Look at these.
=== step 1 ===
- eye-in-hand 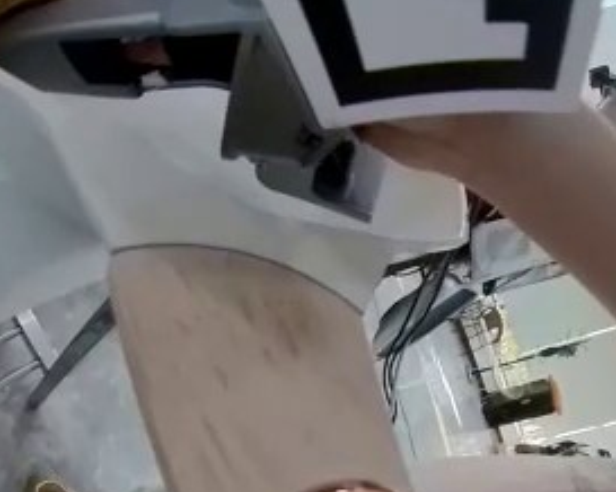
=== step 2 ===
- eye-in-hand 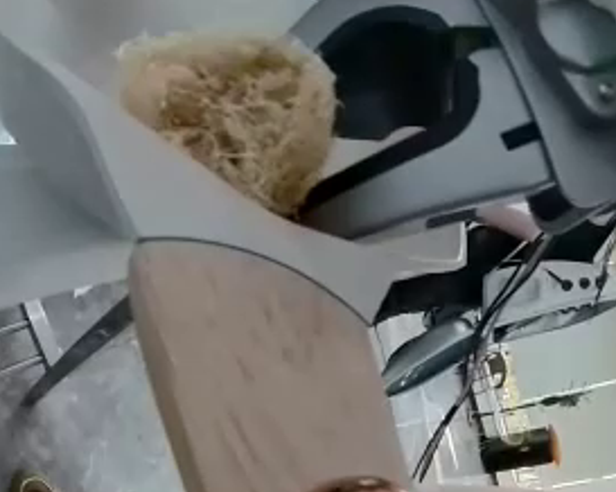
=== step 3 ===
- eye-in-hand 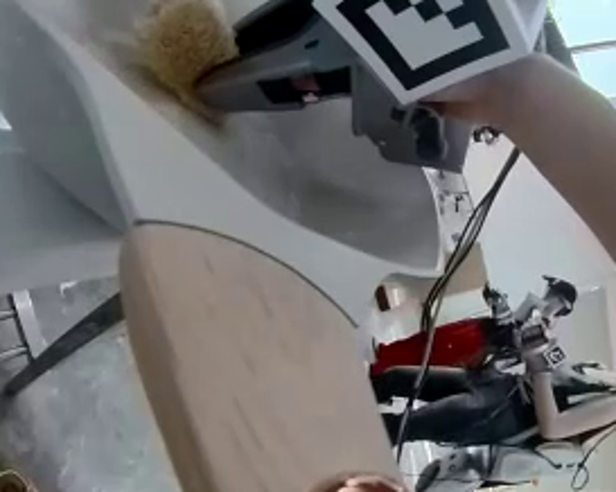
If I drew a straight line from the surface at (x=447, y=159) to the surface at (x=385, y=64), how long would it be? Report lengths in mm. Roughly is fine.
93 mm

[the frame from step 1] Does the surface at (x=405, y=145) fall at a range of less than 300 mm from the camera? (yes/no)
yes

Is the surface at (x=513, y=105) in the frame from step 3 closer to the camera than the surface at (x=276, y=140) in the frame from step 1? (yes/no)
no

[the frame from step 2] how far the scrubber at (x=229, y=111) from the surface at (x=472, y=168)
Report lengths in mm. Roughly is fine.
71 mm

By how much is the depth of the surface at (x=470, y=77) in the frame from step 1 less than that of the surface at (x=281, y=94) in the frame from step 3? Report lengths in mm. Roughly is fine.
137 mm

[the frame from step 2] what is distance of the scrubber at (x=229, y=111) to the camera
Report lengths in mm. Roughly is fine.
84 mm

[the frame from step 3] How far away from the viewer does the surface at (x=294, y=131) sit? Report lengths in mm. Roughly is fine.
307 mm

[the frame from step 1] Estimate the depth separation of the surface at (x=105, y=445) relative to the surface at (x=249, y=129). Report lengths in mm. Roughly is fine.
623 mm

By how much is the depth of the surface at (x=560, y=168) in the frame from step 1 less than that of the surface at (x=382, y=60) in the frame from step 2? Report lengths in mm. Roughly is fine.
26 mm

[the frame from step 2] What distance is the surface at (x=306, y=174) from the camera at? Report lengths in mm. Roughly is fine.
109 mm

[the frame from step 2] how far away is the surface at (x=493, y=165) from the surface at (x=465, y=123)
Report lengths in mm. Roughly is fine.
16 mm

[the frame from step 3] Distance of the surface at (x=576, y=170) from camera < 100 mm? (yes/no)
no

